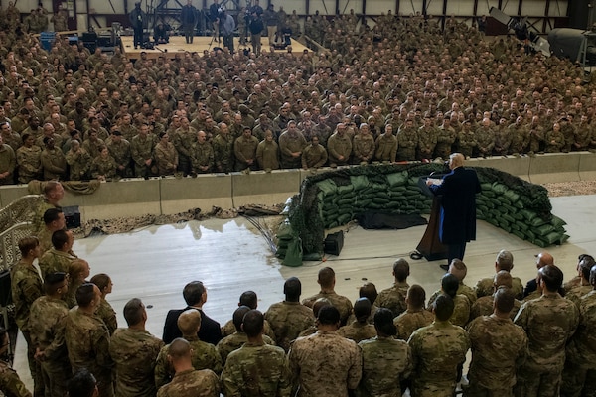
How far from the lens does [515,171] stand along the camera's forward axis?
13.6m

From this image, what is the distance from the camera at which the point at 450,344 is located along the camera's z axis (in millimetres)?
4973

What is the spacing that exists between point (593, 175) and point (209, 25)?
18224 millimetres

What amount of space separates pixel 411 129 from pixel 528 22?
73.5ft

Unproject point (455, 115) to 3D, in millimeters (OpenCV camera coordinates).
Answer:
(3395, -1789, 13773)

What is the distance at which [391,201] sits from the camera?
11.0 metres

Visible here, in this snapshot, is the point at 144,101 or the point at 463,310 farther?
the point at 144,101

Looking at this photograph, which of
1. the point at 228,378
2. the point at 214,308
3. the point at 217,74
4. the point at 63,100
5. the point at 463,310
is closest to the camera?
the point at 228,378

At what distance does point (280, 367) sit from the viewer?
4613mm

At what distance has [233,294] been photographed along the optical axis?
27.4ft

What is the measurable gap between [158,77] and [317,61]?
21.9 feet

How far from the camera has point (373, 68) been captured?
65.9 ft

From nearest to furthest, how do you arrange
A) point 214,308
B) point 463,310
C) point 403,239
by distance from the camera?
1. point 463,310
2. point 214,308
3. point 403,239

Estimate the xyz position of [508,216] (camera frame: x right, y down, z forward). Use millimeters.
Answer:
(3466, 303, 10539)

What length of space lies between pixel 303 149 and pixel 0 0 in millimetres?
19305

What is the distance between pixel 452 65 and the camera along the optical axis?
2270cm

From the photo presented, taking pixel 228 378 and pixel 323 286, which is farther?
pixel 323 286

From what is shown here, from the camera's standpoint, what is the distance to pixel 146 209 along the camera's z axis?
11312 mm

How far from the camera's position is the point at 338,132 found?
41.3ft

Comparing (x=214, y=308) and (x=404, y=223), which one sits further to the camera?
(x=404, y=223)

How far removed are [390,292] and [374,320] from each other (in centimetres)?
134

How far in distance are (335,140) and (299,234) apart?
371cm

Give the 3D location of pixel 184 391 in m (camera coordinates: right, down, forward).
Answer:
(-0.75, 1.28, 4.22)
